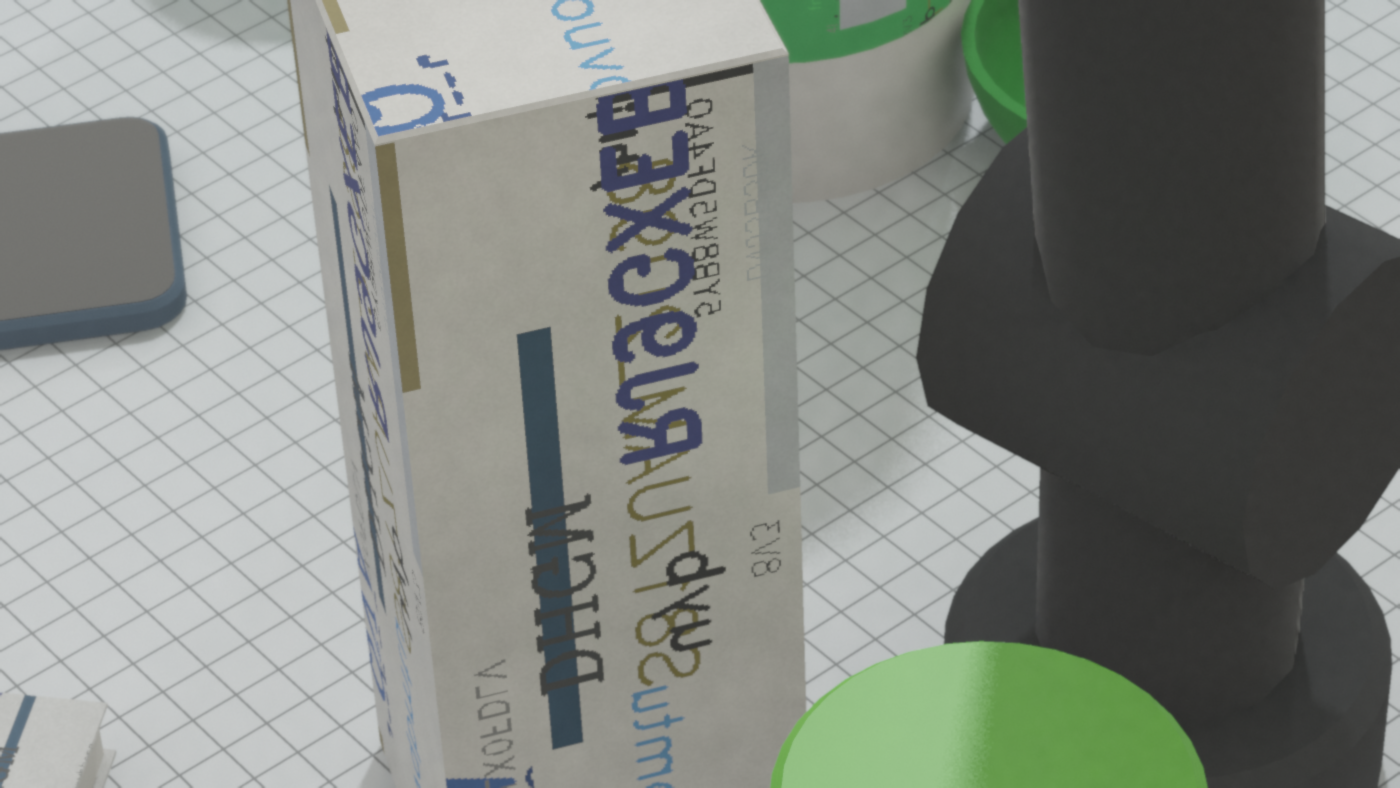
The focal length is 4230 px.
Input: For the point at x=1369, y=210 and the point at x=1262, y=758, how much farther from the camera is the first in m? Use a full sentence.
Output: In this image, the point at x=1369, y=210 is behind the point at x=1262, y=758 by roughly 0.171 m.
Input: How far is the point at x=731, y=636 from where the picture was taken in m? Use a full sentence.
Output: The camera sees the point at x=731, y=636 at a depth of 0.749 m.
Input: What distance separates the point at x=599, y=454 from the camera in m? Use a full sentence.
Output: From the viewpoint of this photo, the point at x=599, y=454 is 0.711 m away.
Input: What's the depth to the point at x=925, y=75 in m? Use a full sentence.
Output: The distance between the camera and the point at x=925, y=75 comes out to 0.953 m.
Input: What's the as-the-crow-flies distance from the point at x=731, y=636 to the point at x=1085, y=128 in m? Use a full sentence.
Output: The distance of the point at x=731, y=636 from the point at x=1085, y=128 is about 0.118 m.
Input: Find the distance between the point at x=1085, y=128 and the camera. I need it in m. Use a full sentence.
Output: The depth of the point at x=1085, y=128 is 0.693 m.
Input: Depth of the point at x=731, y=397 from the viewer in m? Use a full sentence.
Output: The point at x=731, y=397 sits 0.712 m from the camera.
